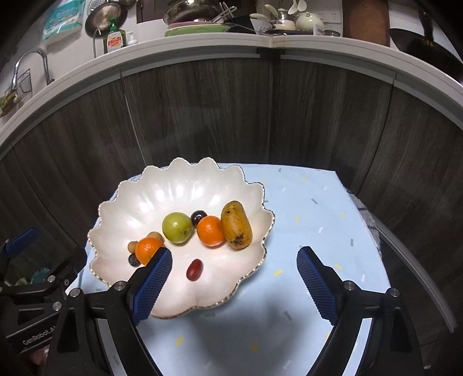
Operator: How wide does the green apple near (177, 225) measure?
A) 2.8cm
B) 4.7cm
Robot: B) 4.7cm
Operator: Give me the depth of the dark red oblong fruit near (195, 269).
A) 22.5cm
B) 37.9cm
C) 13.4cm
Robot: A) 22.5cm
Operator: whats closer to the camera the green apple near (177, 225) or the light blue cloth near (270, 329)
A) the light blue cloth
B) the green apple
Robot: A) the light blue cloth
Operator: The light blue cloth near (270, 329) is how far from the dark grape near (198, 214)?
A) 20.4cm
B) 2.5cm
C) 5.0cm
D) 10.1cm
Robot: A) 20.4cm
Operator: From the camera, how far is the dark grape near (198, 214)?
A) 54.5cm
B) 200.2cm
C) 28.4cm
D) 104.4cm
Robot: C) 28.4cm
